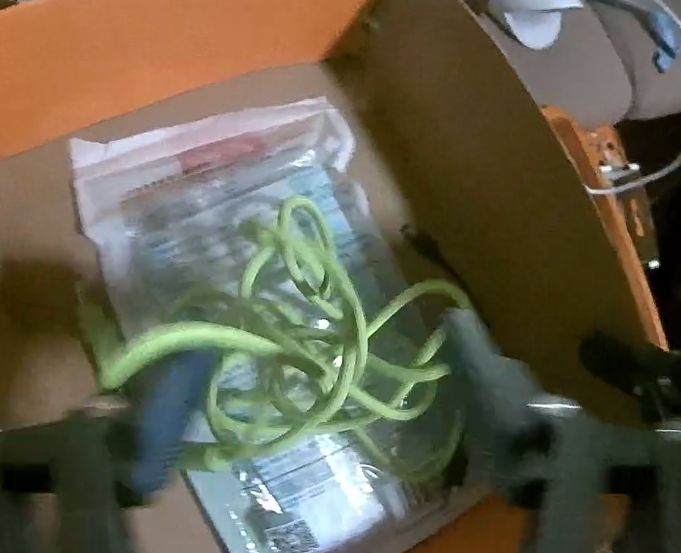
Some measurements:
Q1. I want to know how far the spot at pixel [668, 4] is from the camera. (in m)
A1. I'd estimate 0.915 m.

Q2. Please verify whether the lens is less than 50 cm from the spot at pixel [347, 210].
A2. Yes

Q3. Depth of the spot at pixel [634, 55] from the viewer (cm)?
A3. Roughly 73.9 cm.

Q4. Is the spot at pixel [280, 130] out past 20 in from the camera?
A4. No

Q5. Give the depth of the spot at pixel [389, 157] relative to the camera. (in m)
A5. Around 0.257 m.

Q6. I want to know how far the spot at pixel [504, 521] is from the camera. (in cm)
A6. Looks like 20.0 cm.

